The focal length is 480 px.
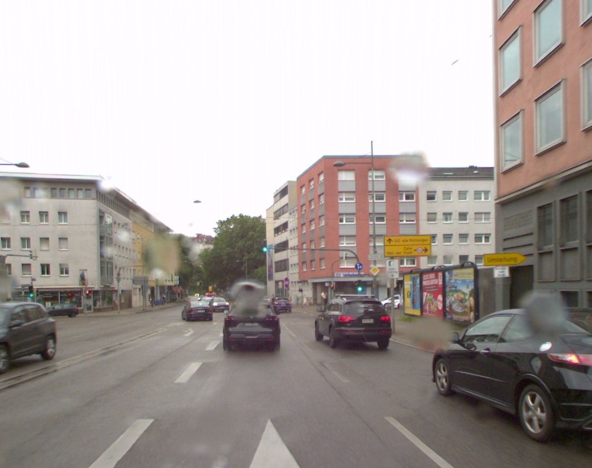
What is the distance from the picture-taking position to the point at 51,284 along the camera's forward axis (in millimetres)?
52750

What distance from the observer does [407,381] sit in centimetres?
903

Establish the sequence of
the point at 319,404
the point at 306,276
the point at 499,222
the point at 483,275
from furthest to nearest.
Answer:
the point at 306,276, the point at 483,275, the point at 499,222, the point at 319,404

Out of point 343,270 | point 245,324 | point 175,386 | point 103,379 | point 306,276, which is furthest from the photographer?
point 306,276

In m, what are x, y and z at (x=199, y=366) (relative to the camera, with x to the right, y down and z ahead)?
(-2.31, 3.12, 10.92)

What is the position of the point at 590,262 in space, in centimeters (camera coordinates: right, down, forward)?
(809, 85, 1360)

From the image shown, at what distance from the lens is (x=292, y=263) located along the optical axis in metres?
76.8

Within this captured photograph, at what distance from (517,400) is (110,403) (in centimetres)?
573

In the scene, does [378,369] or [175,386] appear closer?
[175,386]

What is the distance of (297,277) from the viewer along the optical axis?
74.5m

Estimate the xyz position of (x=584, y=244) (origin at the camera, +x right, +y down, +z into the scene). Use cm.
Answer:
(804, 36, 1384)

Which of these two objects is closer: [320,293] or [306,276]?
[320,293]

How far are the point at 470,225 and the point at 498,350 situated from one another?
200ft

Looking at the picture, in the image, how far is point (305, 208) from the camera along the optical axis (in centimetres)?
6987

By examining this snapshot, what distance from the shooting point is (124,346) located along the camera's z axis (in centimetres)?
1621

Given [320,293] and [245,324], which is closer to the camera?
[245,324]

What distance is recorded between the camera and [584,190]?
14.0 meters

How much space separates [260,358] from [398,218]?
171 feet

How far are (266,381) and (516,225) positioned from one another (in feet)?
41.5

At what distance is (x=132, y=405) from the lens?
6.85 m

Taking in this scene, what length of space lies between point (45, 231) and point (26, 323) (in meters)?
46.9

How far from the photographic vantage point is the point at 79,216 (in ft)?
179

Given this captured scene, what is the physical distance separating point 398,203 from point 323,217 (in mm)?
9522
